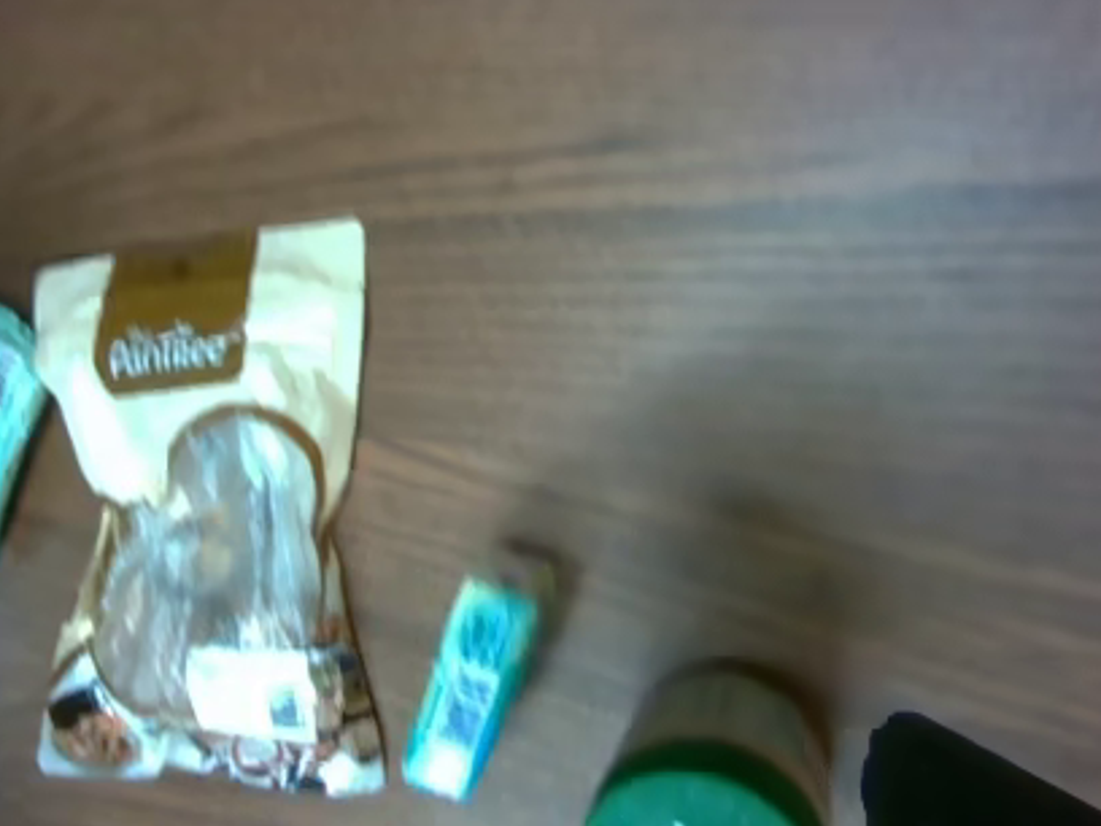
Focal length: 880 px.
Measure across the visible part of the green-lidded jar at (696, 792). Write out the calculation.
True size: about 6.4 cm
Edges: (600, 792), (827, 792)
Size in the image = 827 - 600 = 227 px
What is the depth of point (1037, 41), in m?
0.251
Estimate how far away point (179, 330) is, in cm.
34.1
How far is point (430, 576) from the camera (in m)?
0.340
